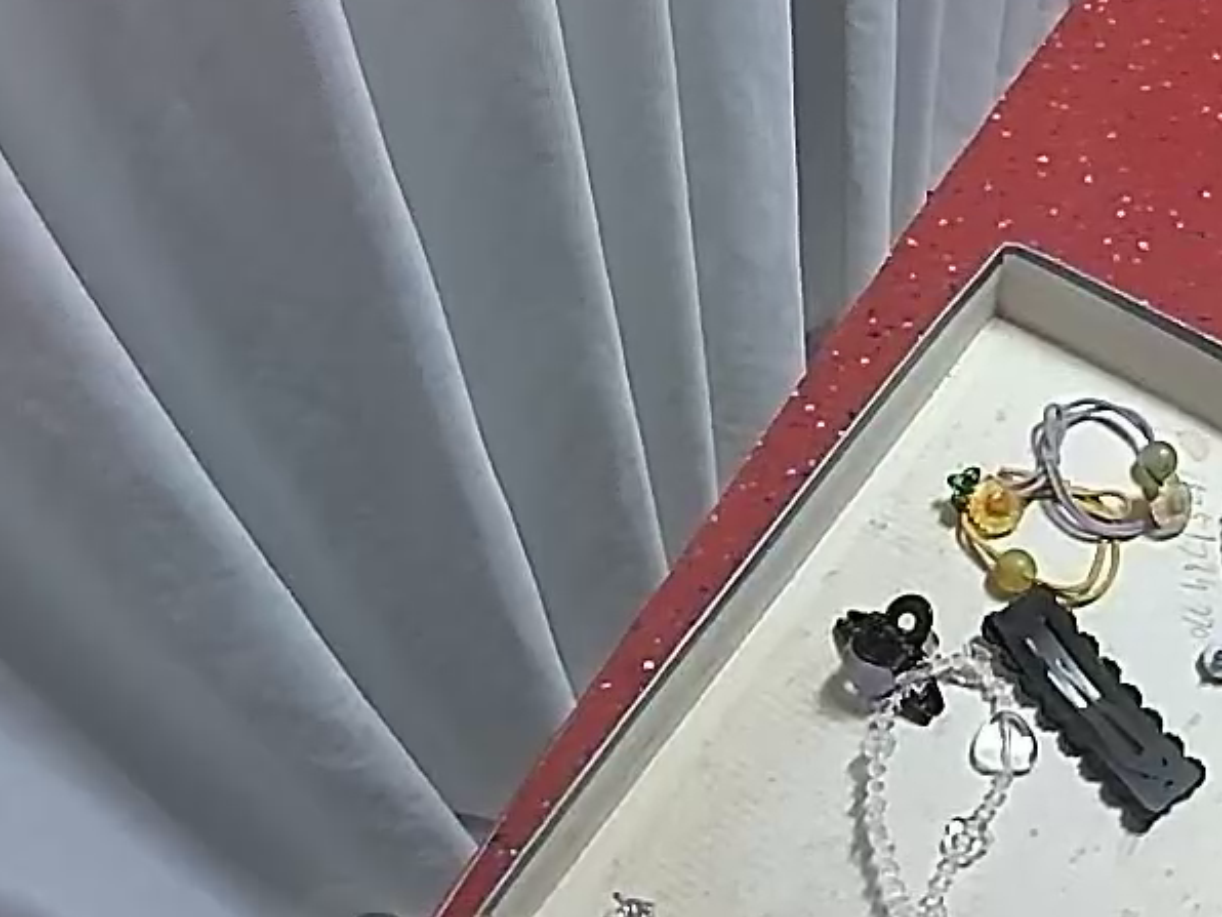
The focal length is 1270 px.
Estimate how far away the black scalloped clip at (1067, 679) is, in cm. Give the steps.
Real size ~ 8.0 cm
Edge pixels: (1004, 604), (1173, 805)
Size in pixels = sqrt((1173 - 1004)**2 + (805 - 604)**2) = 263 px
Depth = focal length * real size / size in pixels = 1270 * 8.0 / 263 = 38.6 cm
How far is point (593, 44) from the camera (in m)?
0.518
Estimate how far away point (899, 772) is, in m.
0.373
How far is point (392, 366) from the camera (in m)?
0.493
